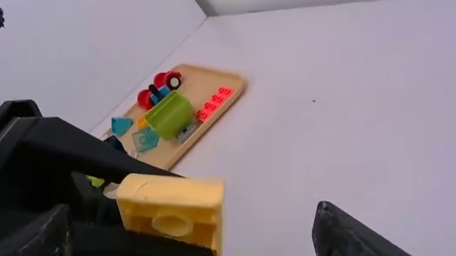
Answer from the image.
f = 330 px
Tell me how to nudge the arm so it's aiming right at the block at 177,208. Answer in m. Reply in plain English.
0.005 meters to the left and 0.004 meters up.
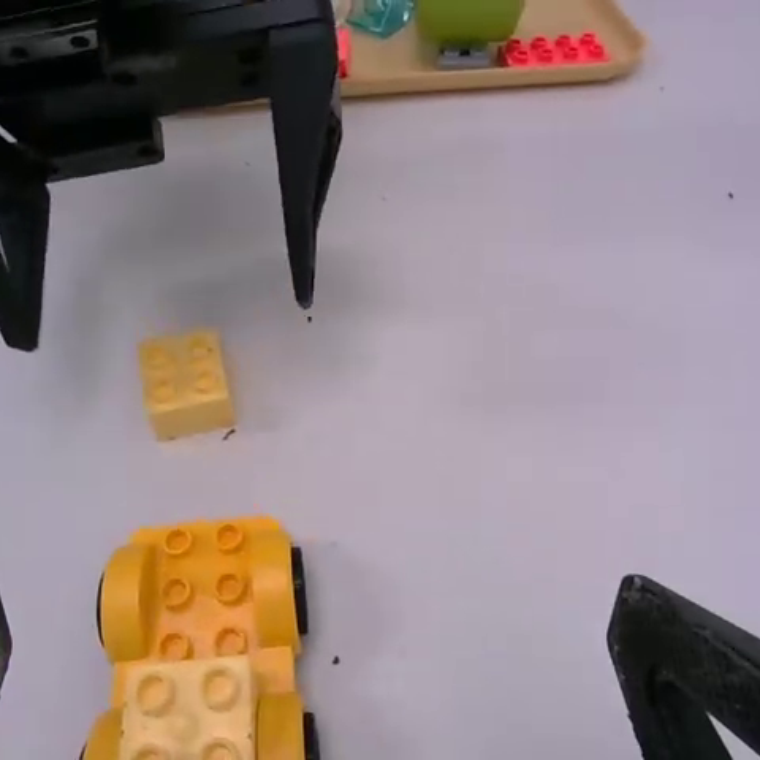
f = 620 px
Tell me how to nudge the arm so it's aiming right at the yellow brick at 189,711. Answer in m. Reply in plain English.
0.029 meters to the left and 0.063 meters down.
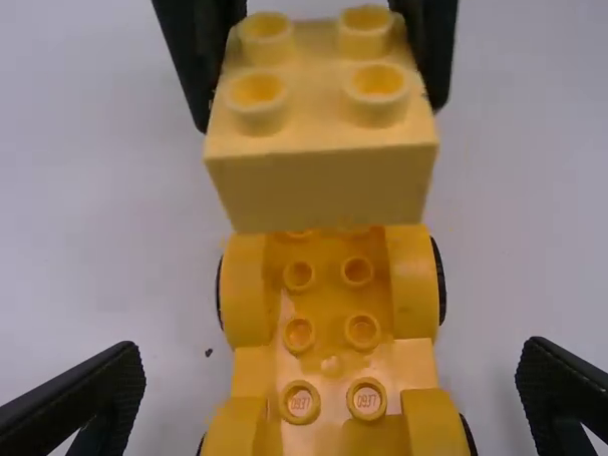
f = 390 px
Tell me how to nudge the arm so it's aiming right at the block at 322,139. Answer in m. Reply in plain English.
0.001 meters to the left and 0.059 meters up.
